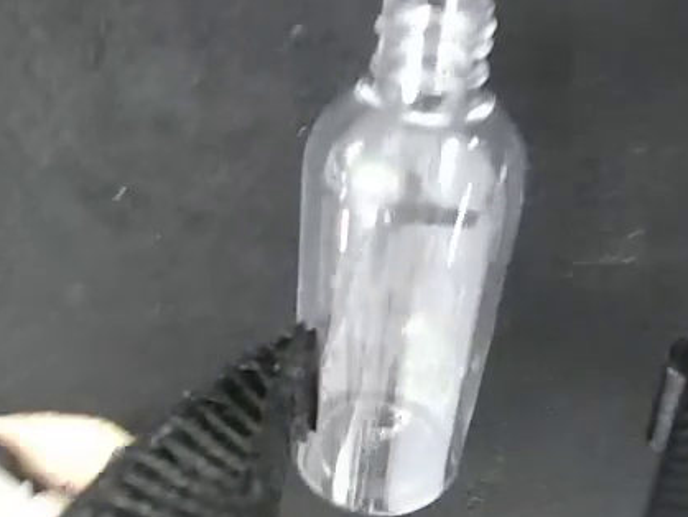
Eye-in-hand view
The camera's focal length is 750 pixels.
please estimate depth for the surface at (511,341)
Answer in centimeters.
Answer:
17.9 cm
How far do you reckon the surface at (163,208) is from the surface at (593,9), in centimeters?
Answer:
10.2 cm
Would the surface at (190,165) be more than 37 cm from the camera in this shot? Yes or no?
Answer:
No
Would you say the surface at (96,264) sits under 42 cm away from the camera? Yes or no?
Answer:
Yes
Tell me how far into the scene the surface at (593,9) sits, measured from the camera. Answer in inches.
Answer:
5.3 in
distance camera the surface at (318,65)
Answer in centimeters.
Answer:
14.9 cm
